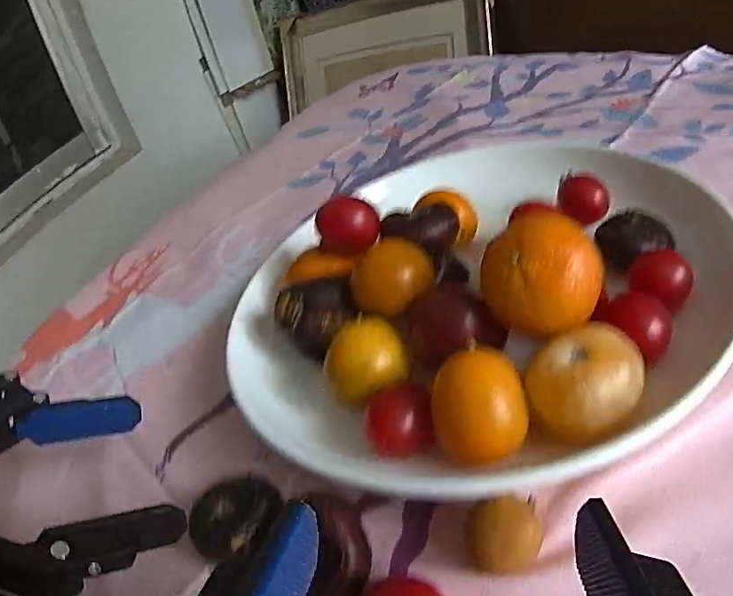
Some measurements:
Looking at this photo, what's the depth of pixel (429, 251) (centimeters)? 25.4
Along the camera's optical axis, how much farther is pixel (228, 186) than pixel (120, 400) (centimeters)? 31.5
Pixel (714, 304) is how far from the camera (centimeters)? 19.4
pixel (117, 209) further from lens than pixel (405, 284) yep
From where this photo was taken, how far away is pixel (365, 145) (centimeters)? 53.3
Work out how far pixel (365, 145) is from pixel (429, 251). [centimeters] 31.0
